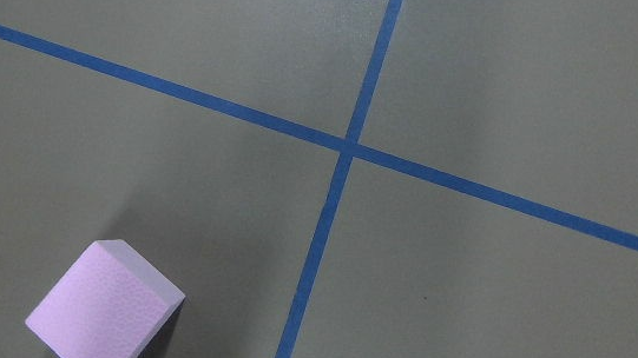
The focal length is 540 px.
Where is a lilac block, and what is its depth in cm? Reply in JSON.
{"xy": [113, 300], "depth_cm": 31.6}
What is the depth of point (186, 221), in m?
0.390
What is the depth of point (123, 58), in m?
0.420
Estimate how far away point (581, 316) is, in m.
0.375
